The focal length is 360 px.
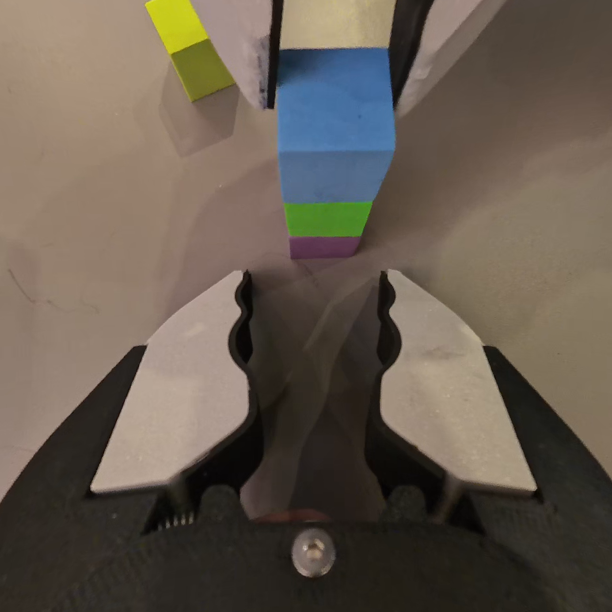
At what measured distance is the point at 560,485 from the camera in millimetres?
59

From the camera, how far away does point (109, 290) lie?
0.480ft

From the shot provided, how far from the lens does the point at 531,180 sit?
0.152 m

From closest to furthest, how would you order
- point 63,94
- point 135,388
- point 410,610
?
point 410,610 < point 135,388 < point 63,94

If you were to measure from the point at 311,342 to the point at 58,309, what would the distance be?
0.102m

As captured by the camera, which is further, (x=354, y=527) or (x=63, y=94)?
(x=63, y=94)

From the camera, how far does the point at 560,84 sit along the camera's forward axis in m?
0.160

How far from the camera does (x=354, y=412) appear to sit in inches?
5.40

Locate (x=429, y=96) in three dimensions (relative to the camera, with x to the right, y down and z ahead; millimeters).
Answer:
(56, -95, 160)

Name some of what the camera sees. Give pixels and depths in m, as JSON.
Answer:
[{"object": "grey table", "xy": [30, 339], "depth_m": 0.143}, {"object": "purple cube", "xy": [324, 248], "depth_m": 0.135}, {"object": "green cube", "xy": [328, 218], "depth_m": 0.108}, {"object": "blue foam cube", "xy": [335, 123], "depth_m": 0.075}, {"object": "yellow cube", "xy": [188, 47], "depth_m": 0.136}]

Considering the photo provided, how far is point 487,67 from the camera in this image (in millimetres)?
162

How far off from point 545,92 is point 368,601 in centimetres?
20.4

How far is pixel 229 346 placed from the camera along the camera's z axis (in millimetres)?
91

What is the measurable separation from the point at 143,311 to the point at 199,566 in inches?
4.48

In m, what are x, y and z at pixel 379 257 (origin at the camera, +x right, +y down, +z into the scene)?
(0.031, -0.020, 0.147)

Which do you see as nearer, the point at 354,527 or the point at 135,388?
the point at 354,527

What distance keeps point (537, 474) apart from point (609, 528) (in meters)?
0.011

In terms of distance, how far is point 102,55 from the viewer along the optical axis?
164 millimetres
